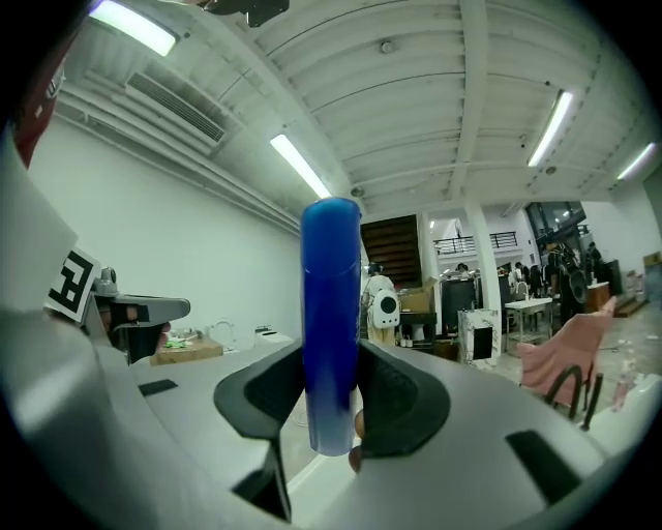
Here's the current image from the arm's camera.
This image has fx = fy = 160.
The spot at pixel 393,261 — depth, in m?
approximately 4.161 meters
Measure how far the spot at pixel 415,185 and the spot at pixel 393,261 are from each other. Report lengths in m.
approximately 2.208 meters
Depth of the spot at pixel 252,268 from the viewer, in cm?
approximately 247.8 centimeters
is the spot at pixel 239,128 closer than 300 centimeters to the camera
yes
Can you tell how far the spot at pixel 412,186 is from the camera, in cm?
approximately 244.3 centimeters
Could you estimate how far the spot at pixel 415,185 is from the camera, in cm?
approximately 240.5 centimeters
